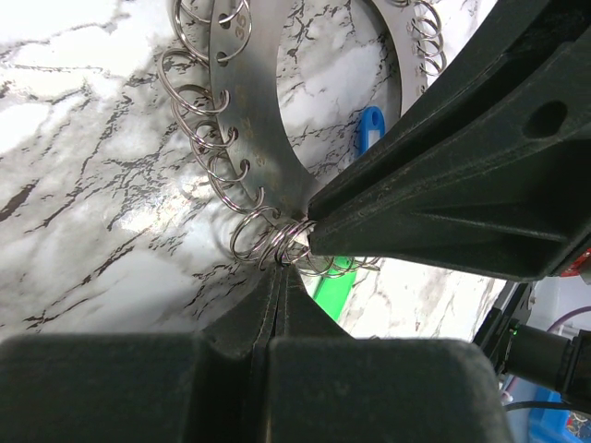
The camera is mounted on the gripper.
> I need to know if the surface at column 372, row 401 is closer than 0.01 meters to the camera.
no
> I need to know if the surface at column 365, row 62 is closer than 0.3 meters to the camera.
yes
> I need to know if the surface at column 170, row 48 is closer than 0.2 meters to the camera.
yes
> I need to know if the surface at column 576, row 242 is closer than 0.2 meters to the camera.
yes
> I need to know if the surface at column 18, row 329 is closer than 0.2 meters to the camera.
yes
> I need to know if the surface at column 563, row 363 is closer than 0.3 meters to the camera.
no
